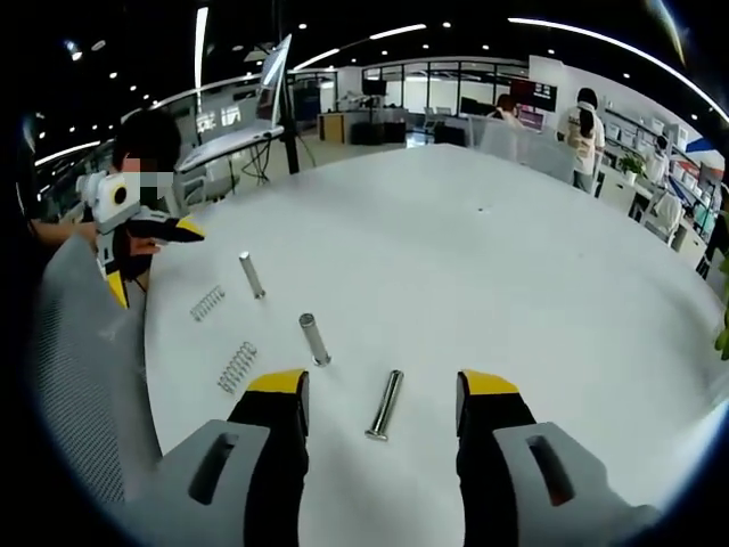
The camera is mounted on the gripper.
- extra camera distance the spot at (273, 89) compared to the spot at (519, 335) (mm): 206
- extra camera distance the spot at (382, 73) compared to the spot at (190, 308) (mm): 3998
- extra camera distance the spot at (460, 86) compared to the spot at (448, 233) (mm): 3495
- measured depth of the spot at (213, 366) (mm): 183
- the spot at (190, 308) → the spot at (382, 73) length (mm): 6069
